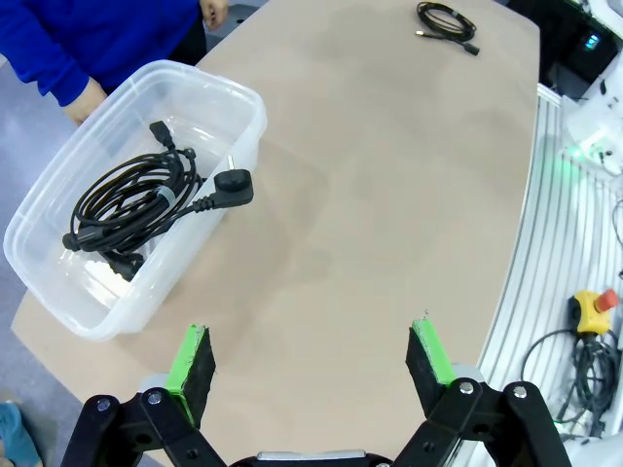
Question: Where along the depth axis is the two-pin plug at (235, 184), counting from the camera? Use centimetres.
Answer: 32.2

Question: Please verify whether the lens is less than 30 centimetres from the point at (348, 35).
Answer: No.

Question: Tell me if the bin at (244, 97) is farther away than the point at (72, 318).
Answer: Yes.

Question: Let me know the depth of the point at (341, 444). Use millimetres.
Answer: 357

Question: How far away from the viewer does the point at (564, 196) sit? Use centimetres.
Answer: 66.5

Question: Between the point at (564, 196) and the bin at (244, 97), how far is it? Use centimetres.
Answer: 72.1

